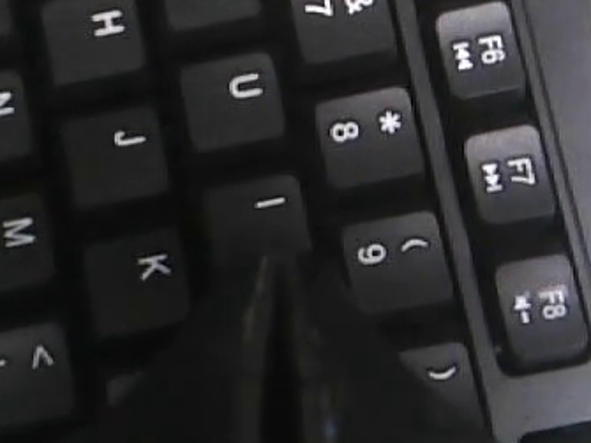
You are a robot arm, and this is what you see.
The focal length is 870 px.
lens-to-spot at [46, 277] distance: 5 in
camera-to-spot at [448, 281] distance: 5 in
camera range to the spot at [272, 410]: 4 in
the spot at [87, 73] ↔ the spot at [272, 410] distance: 2 in
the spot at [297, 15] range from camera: 5 in
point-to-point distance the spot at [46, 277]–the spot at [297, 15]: 2 in
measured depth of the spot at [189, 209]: 5 in
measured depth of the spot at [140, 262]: 5 in
